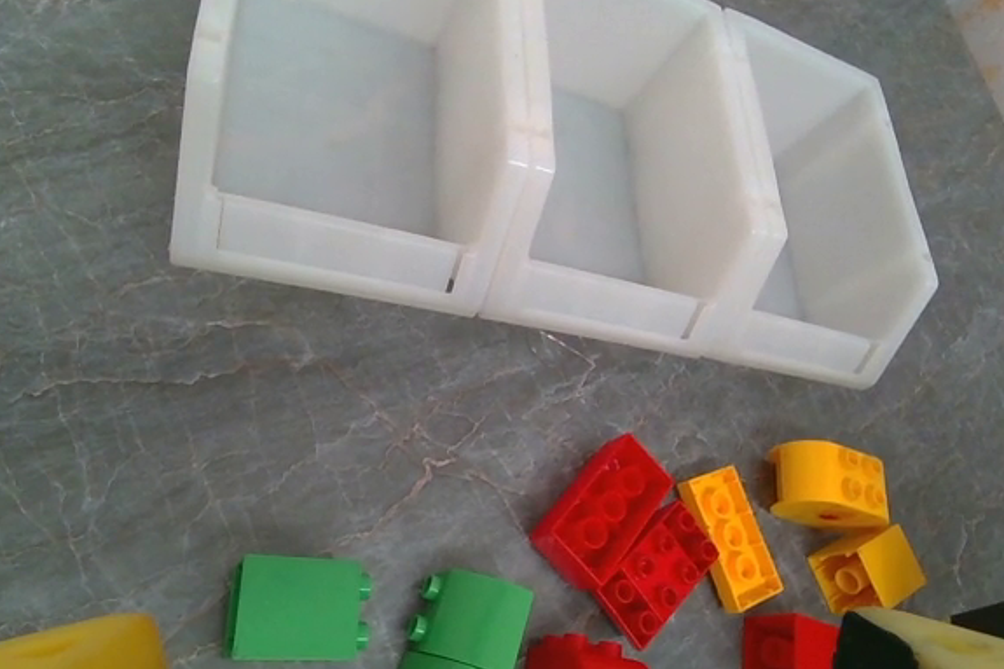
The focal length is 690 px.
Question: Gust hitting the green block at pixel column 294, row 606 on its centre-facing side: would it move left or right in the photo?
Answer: Left

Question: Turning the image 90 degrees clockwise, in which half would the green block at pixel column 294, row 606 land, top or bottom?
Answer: Top

